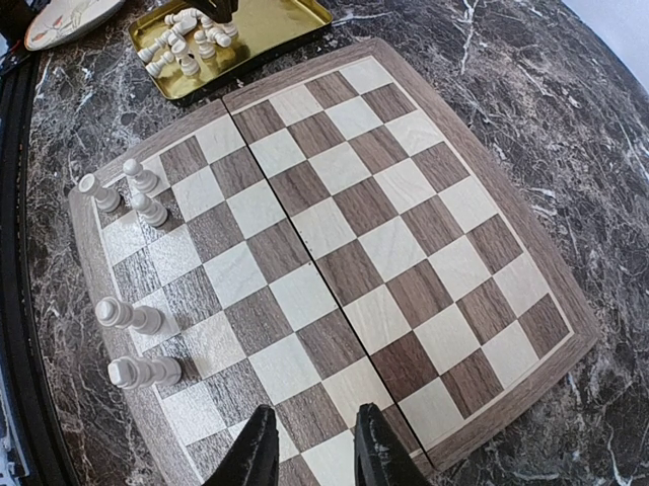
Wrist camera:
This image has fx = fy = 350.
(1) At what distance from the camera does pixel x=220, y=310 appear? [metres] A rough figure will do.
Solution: Looks like 0.19 metres.
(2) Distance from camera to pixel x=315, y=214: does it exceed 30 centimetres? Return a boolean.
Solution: false
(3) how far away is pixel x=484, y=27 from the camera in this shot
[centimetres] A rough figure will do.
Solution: 29 centimetres from the camera.
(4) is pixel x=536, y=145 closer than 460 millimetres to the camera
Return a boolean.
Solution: true
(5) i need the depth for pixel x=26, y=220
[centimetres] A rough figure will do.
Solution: Maybe 25 centimetres.
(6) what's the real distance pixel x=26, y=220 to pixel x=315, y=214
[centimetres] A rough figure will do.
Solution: I'd say 27 centimetres.
